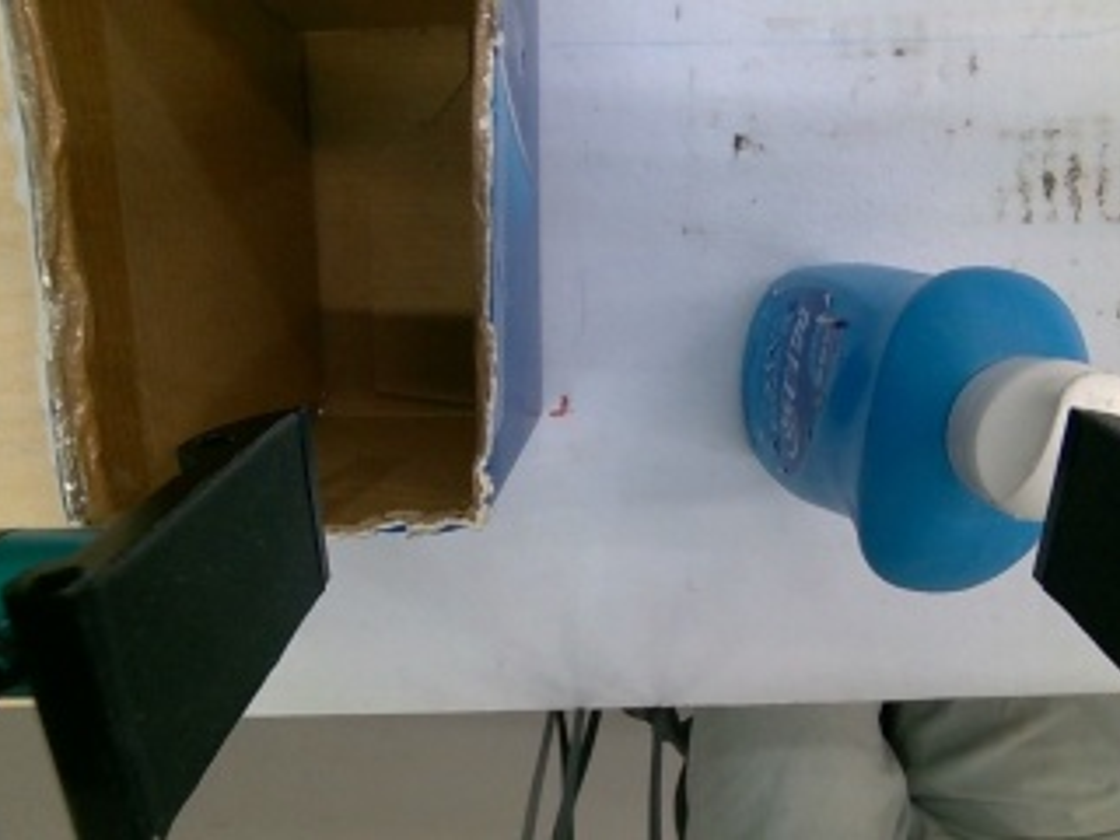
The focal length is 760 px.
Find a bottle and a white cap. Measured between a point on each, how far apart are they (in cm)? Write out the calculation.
Bottle: at (918, 376), depth ≈ 17.1 cm
White cap: at (1016, 400), depth ≈ 14.6 cm
Difference in the image plane ≈ 1.1 cm
Depth difference = 17.1 − 14.6 = 2.5 cm
Straight-line distance = √(difference in the image plane² + depth difference²) = √(1.1² + 2.5²) = 2.7 cm
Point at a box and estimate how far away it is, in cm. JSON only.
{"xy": [281, 145], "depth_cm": 28.4}
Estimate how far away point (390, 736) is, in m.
1.179
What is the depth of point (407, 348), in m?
0.330
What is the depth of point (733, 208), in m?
0.326
